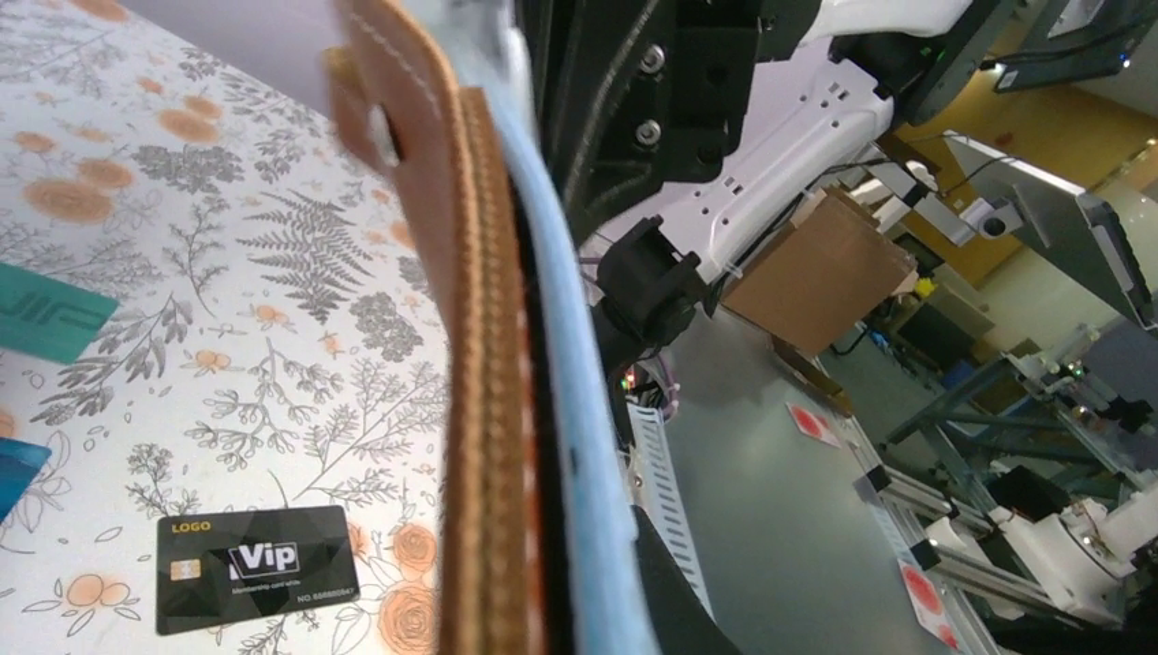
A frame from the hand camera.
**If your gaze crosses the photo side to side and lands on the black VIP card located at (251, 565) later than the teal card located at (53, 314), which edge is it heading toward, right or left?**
right

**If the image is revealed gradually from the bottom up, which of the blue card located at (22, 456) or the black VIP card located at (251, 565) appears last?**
the blue card

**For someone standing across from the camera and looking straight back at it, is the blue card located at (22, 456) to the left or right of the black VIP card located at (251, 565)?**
right

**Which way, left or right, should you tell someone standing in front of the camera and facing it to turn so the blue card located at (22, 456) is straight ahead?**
right

